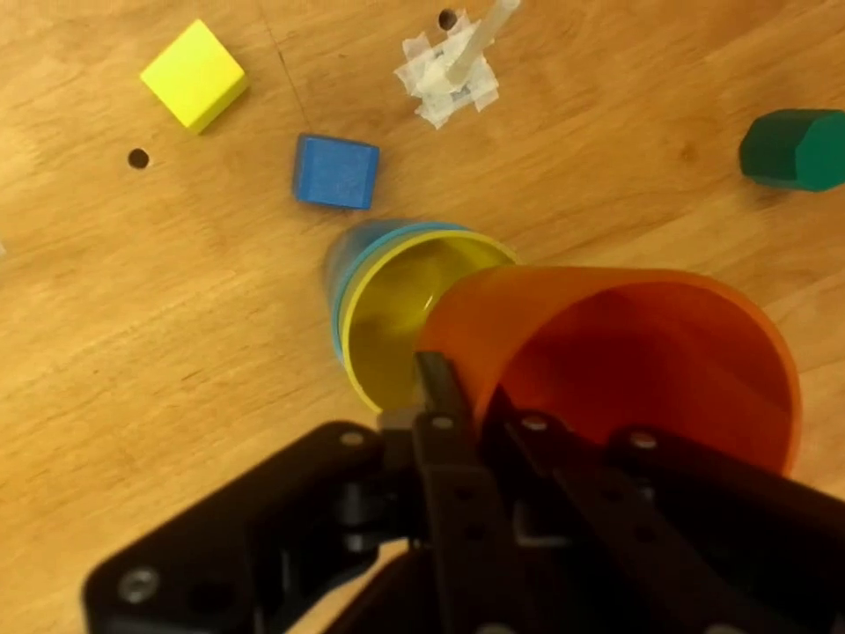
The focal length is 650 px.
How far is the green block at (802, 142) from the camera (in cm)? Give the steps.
True size ≈ 4.0 cm
Opposite edges: (801, 189), (804, 109)
Size in pixels = √((804 - 801)² + (189 - 109)²) = 80 px
Distance from the camera = focal length · true size / size in pixels = 650 · 4.0 / 80 = 32.5 cm
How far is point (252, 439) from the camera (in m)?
0.360
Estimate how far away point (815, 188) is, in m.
0.327
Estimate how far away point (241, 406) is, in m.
0.352
